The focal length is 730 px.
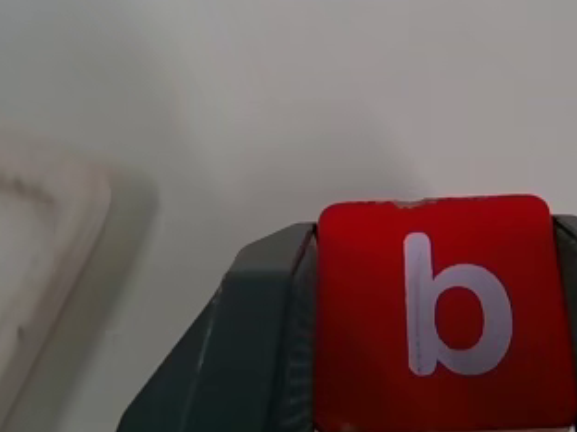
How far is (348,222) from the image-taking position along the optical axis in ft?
0.324

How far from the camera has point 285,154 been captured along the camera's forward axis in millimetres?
152

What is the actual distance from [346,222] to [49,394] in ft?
0.231

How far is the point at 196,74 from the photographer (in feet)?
0.536

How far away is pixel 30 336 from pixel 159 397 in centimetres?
7.6

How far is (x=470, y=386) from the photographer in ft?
0.285

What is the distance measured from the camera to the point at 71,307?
0.144 meters

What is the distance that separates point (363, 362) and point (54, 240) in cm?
7.6

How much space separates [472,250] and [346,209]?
0.059 ft

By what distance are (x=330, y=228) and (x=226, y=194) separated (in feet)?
0.178

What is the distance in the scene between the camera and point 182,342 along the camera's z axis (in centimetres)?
7.5

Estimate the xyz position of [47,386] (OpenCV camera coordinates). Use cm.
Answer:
(-4.2, 3.0, 13.8)

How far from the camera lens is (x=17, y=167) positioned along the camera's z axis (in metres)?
0.149

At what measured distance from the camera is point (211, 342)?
2.79 inches

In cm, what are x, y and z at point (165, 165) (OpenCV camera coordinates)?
(-2.5, -1.1, 15.4)

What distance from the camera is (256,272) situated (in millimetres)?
82

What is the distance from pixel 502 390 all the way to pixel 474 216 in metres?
0.023

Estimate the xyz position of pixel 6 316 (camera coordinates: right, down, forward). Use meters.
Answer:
(-0.050, 0.018, 0.139)
